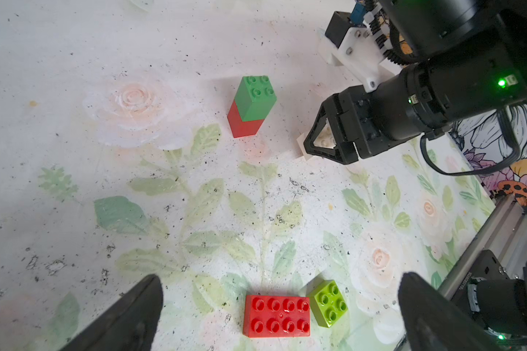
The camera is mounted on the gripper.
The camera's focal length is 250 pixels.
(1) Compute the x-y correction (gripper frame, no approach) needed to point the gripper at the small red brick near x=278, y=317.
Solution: Left 0.2 inches, then down 6.0 inches
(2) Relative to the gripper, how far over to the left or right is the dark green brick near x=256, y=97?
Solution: Left 1.2 inches
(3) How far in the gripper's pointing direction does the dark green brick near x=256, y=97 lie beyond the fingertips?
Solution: 7.8 inches
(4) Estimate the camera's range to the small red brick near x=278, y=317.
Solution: 9.3 inches
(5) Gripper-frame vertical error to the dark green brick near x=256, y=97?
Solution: Up 0.6 inches
